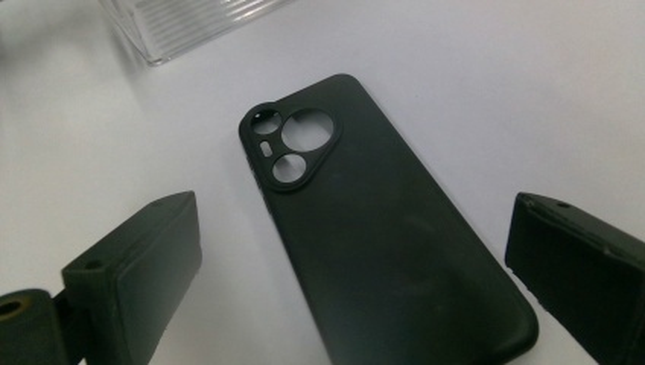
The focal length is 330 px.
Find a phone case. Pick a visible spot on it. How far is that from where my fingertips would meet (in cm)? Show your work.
Where the fingertips would meet: at (348, 201), depth ~ 11.2 cm
Phone case: at (381, 228), depth ~ 14.7 cm
Ahead = object depth - fingertip depth = 14.7 - 11.2 = 3.5 cm
Right of the fingertips ~ 1.7 cm
Down from the fingertips ~ 1.4 cm
Straight-line distance = sqrt(ahead**2 + right**2 + down**2) = sqrt(3.5**2 + 1.7**2 + 1.4**2) = 4.1 cm
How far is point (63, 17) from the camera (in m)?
0.308
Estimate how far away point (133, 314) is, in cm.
6.2
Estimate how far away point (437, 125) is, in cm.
18.1
